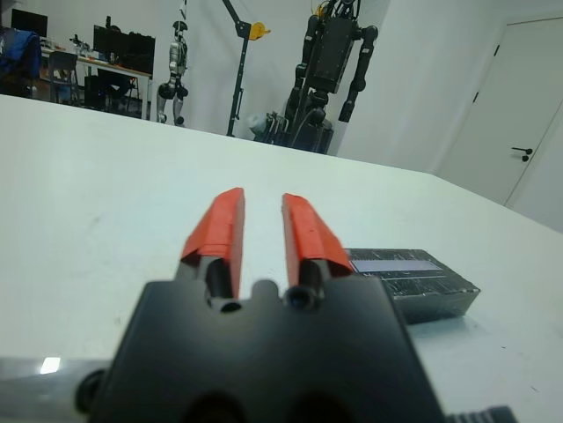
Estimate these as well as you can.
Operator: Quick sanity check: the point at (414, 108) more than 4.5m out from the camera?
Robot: no
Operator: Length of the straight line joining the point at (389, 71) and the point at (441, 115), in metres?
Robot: about 0.66m
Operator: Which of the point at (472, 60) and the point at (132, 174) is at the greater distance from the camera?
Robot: the point at (472, 60)
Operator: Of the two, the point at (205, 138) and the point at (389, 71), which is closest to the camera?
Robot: the point at (205, 138)
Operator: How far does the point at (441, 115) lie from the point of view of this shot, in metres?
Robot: about 2.39m
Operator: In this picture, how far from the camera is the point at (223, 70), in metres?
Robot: about 1.99m
